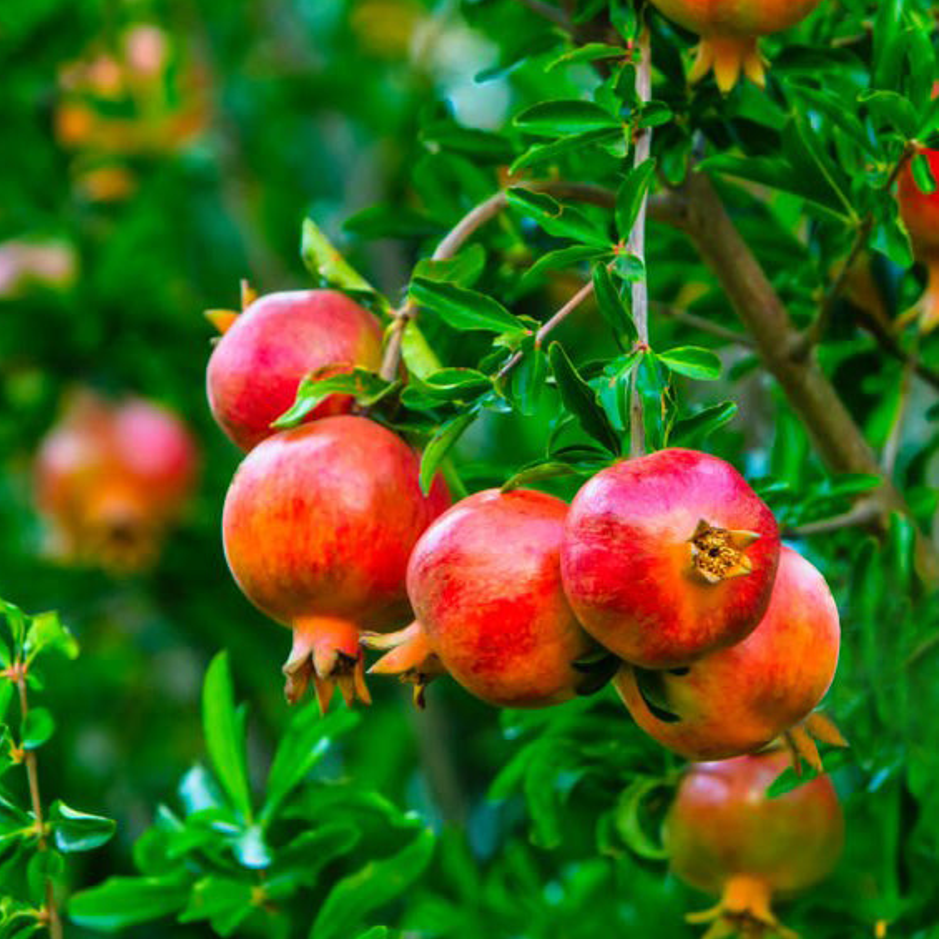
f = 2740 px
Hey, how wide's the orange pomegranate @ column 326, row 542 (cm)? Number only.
6.5
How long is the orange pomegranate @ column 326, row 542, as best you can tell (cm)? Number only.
10.0
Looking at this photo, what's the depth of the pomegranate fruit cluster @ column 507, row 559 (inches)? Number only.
34.9
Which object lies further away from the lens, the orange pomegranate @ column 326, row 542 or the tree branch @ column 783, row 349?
tree branch
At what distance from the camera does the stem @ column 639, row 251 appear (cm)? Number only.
93.1
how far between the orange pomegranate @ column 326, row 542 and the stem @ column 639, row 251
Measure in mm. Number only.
145
